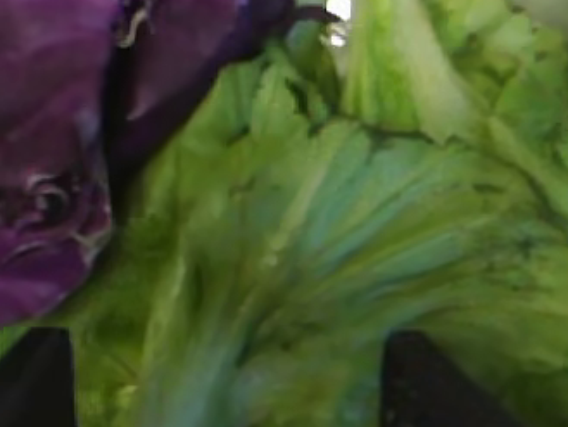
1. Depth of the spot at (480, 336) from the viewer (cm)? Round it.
14 cm
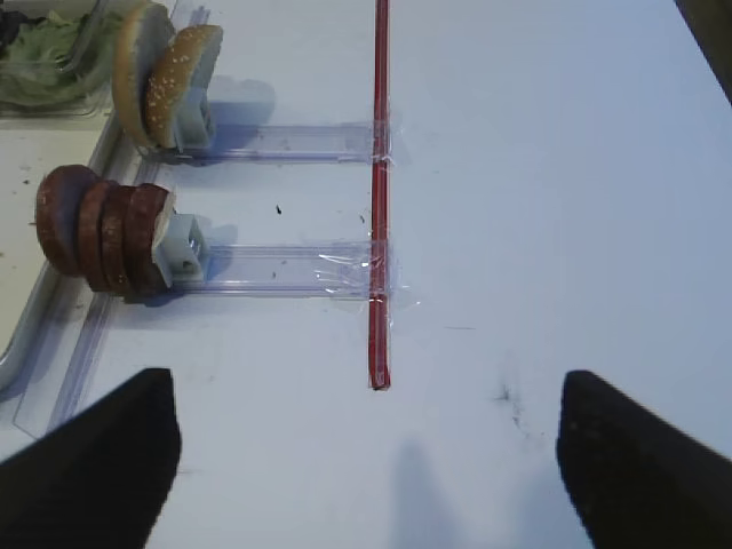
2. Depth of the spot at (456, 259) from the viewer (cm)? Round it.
35 cm
